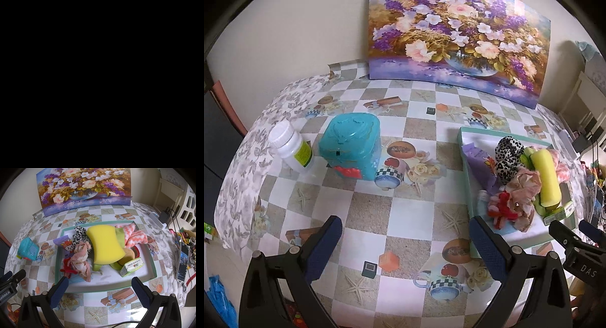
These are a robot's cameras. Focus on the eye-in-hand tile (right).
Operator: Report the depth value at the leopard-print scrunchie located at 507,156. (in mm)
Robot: 214
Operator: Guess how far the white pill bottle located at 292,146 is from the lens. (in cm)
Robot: 20.7
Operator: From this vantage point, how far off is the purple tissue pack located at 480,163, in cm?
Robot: 21.5
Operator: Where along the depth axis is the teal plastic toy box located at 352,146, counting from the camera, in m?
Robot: 0.183
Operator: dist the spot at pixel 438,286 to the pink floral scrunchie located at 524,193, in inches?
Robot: 7.1
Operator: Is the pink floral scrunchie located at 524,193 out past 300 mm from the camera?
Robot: nope
